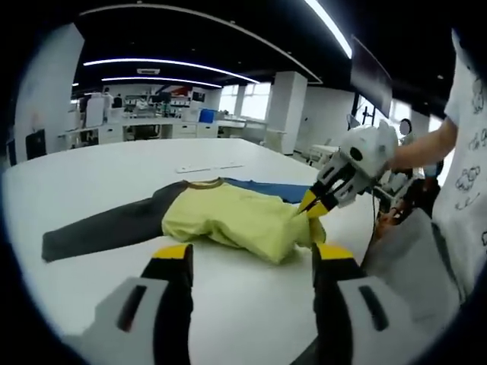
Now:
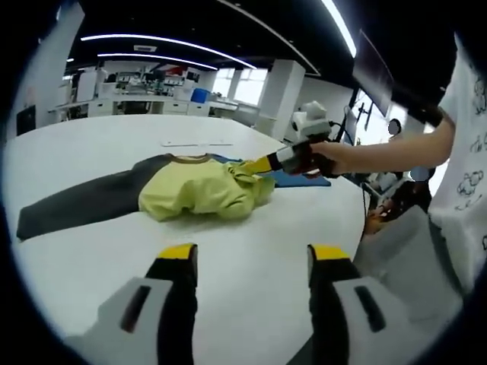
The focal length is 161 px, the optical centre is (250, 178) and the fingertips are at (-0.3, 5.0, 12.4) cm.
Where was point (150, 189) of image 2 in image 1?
[171, 215]
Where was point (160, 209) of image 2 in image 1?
[183, 233]
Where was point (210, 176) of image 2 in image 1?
[225, 200]
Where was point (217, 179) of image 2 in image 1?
[232, 202]
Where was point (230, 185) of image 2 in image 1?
[245, 208]
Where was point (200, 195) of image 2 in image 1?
[218, 219]
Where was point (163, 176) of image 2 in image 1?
[182, 202]
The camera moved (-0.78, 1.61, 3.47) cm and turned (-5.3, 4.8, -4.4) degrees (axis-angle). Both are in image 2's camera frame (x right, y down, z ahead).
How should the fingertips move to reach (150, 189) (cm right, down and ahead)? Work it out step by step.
Match in image 1: (171, 215)
Lens distortion: too large to triangulate
Depth ≈ 25.5 cm
Right of the camera ≈ -18.6 cm
Down from the camera ≈ 2.0 cm
Offset = (right, down, depth) - fingertips = (-18.6, 2.0, 25.5) - (-0.3, 5.0, 12.4) = (-18.3, -3.0, 13.1) cm
Would closing now pinch that exact spot? no
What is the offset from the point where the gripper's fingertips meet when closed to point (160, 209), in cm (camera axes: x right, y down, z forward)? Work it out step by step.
Match in image 1: (183, 233)
Lens distortion: too large to triangulate
Depth ≈ 21.8 cm
Right of the camera ≈ -14.1 cm
Down from the camera ≈ 4.8 cm
Offset = (right, down, depth) - fingertips = (-14.1, 4.8, 21.8) - (-0.3, 5.0, 12.4) = (-13.8, -0.2, 9.4) cm
Would closing now pinch that exact spot? no
